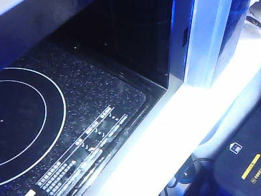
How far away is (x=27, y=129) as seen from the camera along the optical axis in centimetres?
35.0

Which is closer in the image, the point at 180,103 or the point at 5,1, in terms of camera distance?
the point at 5,1

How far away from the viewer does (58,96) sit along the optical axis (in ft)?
1.226

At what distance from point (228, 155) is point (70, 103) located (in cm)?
39.5

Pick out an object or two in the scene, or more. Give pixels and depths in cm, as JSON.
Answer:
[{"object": "speckled black cavity floor", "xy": [33, 128], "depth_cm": 35.1}]

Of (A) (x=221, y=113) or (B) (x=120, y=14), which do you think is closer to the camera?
(B) (x=120, y=14)

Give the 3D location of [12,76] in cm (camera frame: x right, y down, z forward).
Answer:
(-14.9, -2.7, 39.5)

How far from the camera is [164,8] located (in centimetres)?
27.3

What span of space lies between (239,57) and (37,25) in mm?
374

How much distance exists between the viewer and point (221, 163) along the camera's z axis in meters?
0.617

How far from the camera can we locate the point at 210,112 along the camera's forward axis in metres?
0.394

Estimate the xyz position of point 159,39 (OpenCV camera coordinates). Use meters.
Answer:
(0.030, -0.061, 0.310)

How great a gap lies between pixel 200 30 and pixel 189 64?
6.2 cm

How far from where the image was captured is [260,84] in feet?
2.248

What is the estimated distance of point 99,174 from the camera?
12.93 inches

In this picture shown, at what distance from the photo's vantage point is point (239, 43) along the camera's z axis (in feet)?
1.539

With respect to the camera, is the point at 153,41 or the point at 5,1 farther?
the point at 153,41

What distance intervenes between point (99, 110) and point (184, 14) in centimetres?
14.7
